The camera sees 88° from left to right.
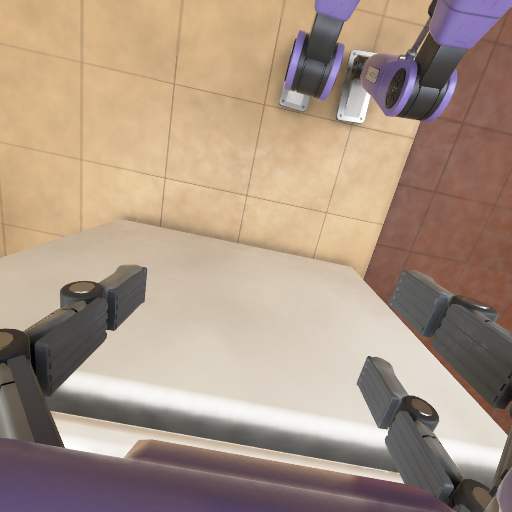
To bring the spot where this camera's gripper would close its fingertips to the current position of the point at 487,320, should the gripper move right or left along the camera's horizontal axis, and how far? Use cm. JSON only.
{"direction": "right", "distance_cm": 7.4}

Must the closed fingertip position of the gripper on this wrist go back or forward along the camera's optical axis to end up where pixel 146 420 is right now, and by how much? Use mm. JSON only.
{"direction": "forward", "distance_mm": 197}

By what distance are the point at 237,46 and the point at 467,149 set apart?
88.4 cm

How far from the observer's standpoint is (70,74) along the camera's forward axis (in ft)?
3.00

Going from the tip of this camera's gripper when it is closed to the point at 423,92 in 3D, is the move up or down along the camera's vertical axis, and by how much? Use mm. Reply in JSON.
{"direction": "up", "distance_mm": 322}

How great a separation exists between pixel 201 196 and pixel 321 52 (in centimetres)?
67.4

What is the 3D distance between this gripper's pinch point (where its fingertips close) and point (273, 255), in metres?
0.86

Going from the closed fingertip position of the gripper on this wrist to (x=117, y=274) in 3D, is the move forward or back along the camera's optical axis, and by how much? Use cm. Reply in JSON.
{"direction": "back", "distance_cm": 2.0}

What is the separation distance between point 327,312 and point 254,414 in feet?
1.18

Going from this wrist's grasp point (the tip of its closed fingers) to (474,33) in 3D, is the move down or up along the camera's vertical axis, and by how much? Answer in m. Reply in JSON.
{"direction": "up", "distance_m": 0.365}

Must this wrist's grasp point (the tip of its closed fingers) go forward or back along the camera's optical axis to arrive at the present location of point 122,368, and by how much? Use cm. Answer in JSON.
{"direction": "forward", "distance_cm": 21.6}

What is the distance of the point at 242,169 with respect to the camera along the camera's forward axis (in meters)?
1.00

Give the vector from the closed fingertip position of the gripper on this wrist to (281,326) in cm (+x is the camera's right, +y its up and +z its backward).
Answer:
(4.8, -11.7, -40.0)

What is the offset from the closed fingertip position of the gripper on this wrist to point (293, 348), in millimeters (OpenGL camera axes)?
(64, -141, -338)

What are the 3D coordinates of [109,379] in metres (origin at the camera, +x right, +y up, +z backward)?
(-0.189, -0.160, -0.341)

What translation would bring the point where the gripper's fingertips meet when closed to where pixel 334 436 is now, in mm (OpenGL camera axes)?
(98, -207, -200)

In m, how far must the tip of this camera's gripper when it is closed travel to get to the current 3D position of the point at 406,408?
0.08

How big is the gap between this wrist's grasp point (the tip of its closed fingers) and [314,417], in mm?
289

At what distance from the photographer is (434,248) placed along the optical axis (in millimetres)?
1064

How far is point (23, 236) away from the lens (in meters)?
1.10
